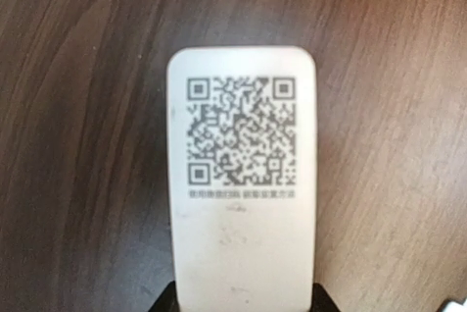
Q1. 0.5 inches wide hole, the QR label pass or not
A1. No.

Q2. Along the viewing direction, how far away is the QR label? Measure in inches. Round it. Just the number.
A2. 3

